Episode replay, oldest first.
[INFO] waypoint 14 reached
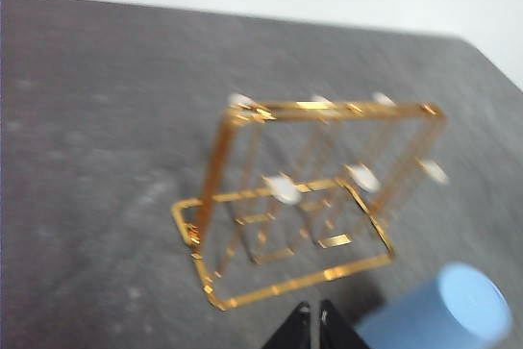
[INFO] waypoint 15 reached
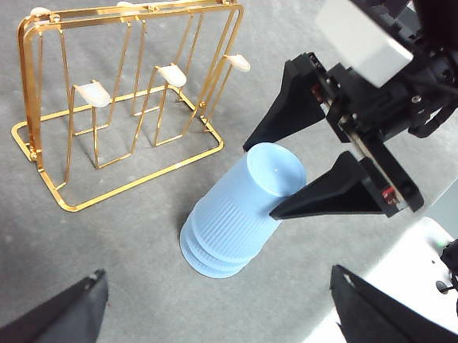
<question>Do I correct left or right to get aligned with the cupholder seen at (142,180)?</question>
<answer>Left!</answer>
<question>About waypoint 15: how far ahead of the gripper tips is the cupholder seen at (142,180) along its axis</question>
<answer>Roughly 313 mm.</answer>
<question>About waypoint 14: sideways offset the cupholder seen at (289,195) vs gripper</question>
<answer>My estimate is 20 mm to the left.</answer>
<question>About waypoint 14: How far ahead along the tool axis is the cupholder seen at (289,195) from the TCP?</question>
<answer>206 mm ahead.</answer>
